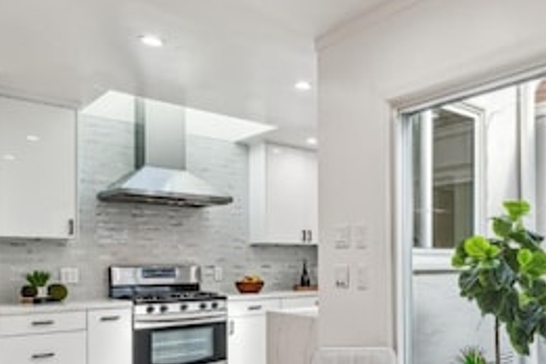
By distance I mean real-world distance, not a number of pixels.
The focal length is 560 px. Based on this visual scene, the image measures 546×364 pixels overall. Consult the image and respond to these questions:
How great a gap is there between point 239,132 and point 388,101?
130 inches

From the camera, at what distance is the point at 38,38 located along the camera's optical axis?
370 centimetres

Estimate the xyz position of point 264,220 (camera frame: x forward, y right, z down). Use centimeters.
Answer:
(580, -2, 41)

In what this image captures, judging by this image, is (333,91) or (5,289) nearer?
(333,91)

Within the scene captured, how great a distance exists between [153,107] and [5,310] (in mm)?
2048

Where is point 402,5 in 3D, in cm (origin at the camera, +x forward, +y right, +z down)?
(267, 63, -82)

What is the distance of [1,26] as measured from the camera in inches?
140

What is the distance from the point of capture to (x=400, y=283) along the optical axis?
2.63 m

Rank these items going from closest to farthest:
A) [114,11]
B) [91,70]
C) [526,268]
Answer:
1. [526,268]
2. [114,11]
3. [91,70]

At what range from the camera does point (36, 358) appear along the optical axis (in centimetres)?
435

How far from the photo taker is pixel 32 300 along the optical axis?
4.83 m

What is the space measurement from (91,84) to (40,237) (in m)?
1.24

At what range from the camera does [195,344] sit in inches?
193

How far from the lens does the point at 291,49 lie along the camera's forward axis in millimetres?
3481

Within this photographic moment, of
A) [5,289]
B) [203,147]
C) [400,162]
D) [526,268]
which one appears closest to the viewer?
[526,268]

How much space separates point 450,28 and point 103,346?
3.53 m

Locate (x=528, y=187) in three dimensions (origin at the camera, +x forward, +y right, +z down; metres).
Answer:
(2.21, 1.09, 0.01)

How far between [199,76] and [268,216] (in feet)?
6.64

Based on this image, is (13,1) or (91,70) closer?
(13,1)

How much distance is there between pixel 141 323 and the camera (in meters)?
4.74

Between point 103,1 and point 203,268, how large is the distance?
312 centimetres

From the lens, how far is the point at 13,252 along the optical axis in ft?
16.4
